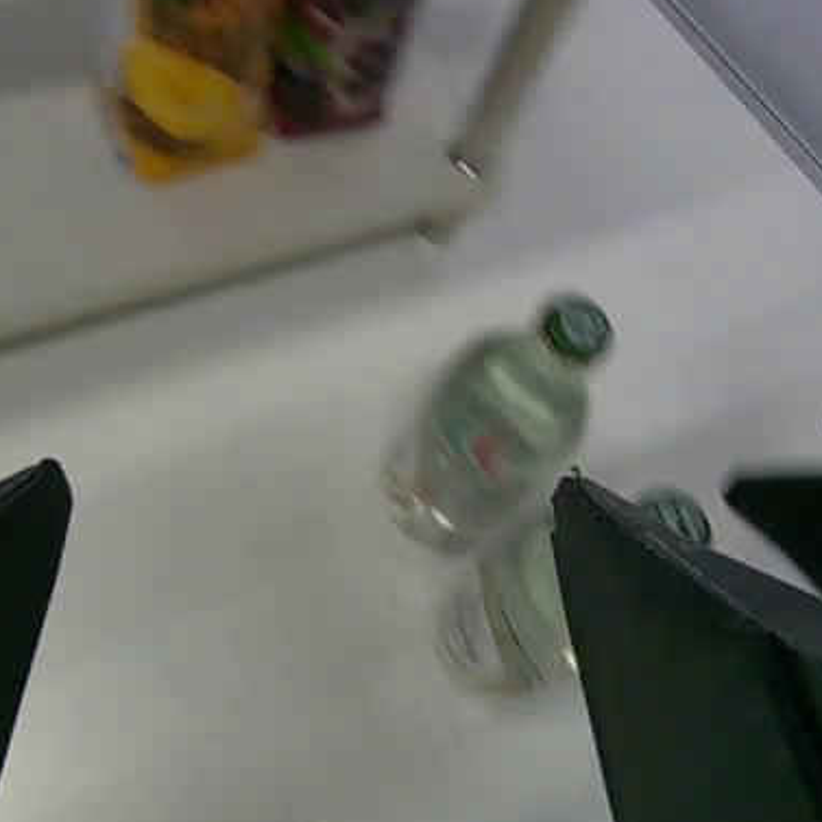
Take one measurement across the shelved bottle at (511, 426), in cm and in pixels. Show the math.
True size ≈ 6.0 cm
Edge pixels: (443, 377), (566, 465)
Apparent size = sqrt((566 - 443)^2 + (465 - 377)^2) = 151 px
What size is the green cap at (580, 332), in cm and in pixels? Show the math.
True size ≈ 2.6 cm
Edge pixels: (549, 301), (601, 354)
Apparent size = sqrt((601 - 549)^2 + (354 - 301)^2) = 74 px
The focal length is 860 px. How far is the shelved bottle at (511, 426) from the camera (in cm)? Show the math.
Depth = focal length * true size / apparent size = 860 * 6.0 / 151 = 34.2 cm
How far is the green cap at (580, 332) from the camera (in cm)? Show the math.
Depth = focal length * true size / apparent size = 860 * 2.6 / 74 = 30.2 cm
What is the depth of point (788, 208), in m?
0.62
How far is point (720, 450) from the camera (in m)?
0.50
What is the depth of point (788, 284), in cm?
58.1
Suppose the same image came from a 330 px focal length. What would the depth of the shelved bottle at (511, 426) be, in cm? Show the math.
Depth = focal length * true size / apparent size = 330 * 6.0 / 151 = 13.1 cm
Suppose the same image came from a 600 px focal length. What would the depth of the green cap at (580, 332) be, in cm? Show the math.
Depth = focal length * true size / apparent size = 600 * 2.6 / 74 = 21.1 cm
